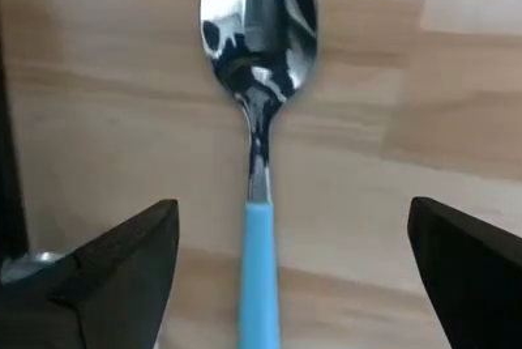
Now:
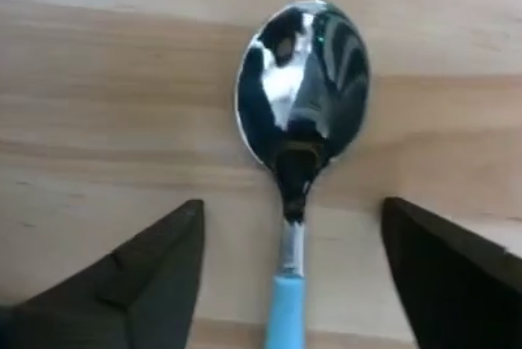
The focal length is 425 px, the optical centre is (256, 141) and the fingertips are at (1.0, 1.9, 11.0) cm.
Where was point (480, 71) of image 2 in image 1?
out of view
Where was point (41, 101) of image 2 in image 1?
[135, 44]
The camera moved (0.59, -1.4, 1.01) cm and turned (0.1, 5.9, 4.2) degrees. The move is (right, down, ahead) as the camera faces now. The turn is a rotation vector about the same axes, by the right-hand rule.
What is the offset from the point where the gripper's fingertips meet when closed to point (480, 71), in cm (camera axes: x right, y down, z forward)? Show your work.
In image 1: out of view, so can't triangulate
Estimated depth ≈ 9.3 cm
Right of the camera = (x − centre x) × depth / focal length = (480 − 256) × 9.3 / 425 = 4.9 cm
Down from the camera = (y − centre y) × depth / focal length = (71 − 141) × 9.3 / 425 = -1.5 cm
From the fingertips = (right, down, depth) − fingertips = (4.9, -1.5, 9.3) − (1.0, 1.9, 11.0) = (3.9, -3.4, -1.7) cm
If I closed now, would that point be between the fingertips? no
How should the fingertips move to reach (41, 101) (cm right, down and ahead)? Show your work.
In image 1: (135, 44)
Lens distortion: small
Corrected for the turn = (135, 44) rotated by (-0.1, -5.9, -4.2) degrees = (79, 52)
Disparity in y = 52 − 101 = -49 px
Pixels from centre = 52 − 141 = -89 px
Depth = (focal length × move down − pixels from centre × move ahead) / disparity = (425 × (-1.4) − (-89) × 1.01) / (-49) = (-595 − (-89.89)) / (-49) = -505.11 / (-49) = 10.3 cm
Right of the camera = (x − centre x) × depth / focal length = (41 − 256) × 10.3 / 425 = -5.2 cm
Down from the camera = (y − centre y) × depth / focal length = (101 − 141) × 10.3 / 425 = -1.0 cm
From the fingertips = (right, down, depth) − fingertips = (-5.2, -1.0, 10.3) − (1.0, 1.9, 11.0) = (-6.2, -2.9, -0.7) cm
If I closed now, would that point be between the fingertips? no
